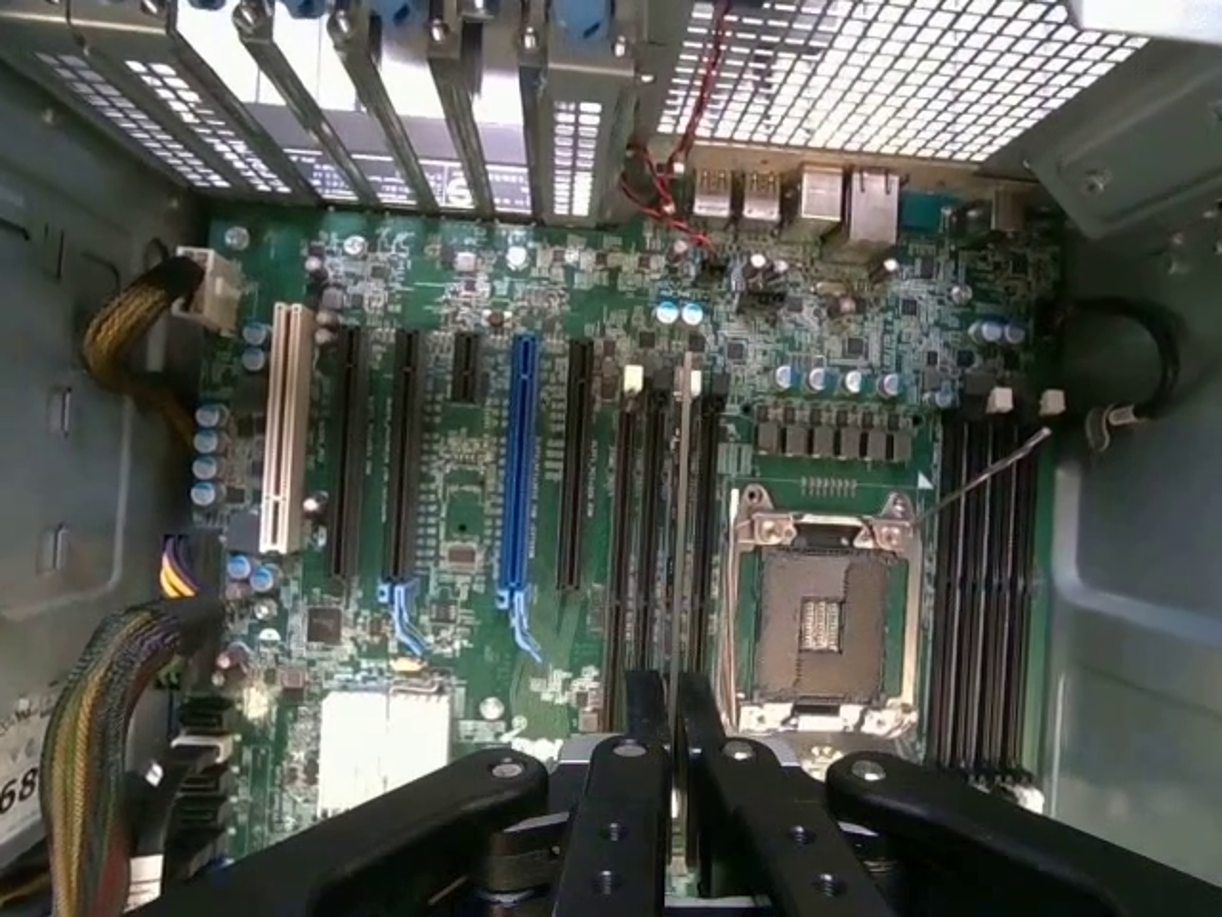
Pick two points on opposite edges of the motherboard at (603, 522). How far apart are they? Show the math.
Actual size: about 26.3 cm
Edges: (213, 532), (927, 514)
Size in the image = sqrt((927 - 213)^2 + (532 - 514)^2) = 714 px
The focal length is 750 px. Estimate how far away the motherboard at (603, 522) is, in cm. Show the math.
Distance from the camera = focal length * actual size / size in the image = 750 * 26.3 / 714 = 27.6 cm
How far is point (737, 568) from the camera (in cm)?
28.1
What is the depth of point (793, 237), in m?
0.28
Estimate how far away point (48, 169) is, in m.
0.20
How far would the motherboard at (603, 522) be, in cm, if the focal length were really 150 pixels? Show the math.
Distance from the camera = focal length * actual size / size in the image = 150 * 26.3 / 714 = 5.5 cm
